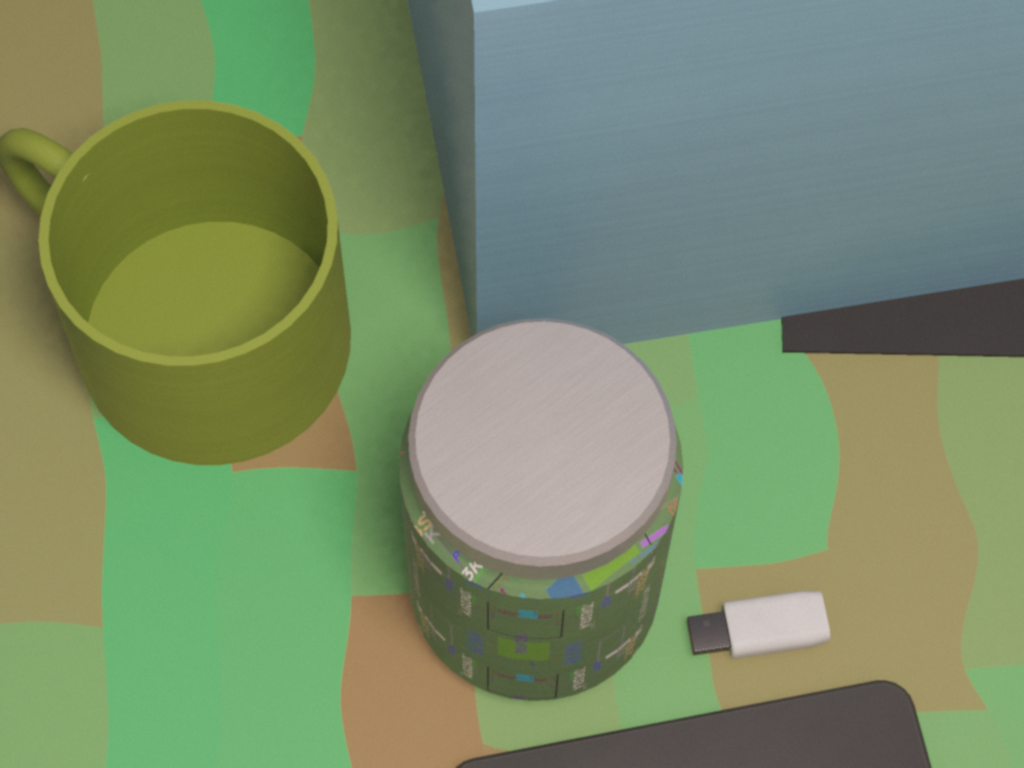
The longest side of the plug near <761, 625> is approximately 44 mm.
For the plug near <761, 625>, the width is 18 mm.
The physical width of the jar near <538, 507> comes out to 78 mm.
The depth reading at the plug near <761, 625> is 768 mm.
